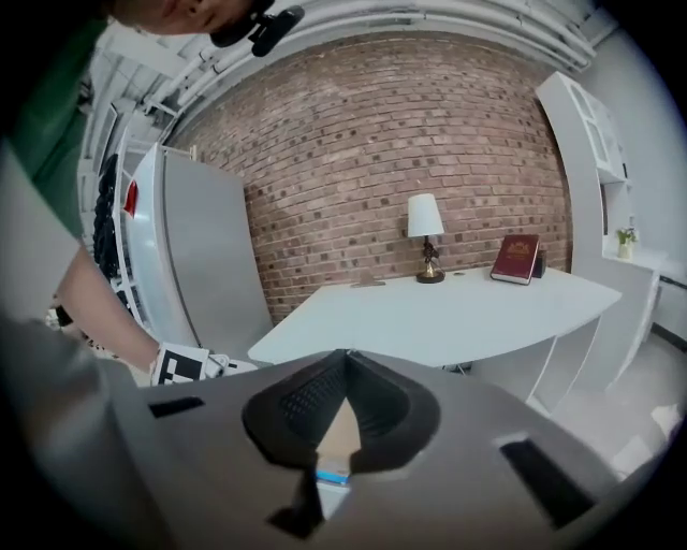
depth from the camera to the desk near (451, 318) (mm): 380
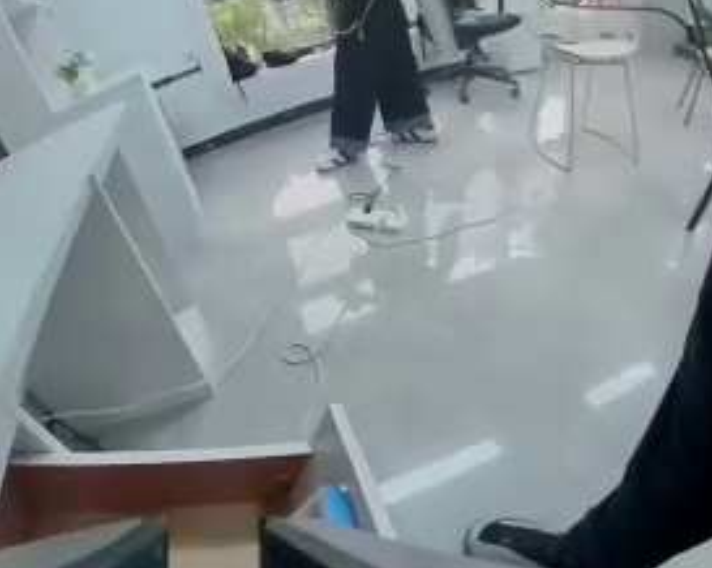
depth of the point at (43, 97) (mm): 1023
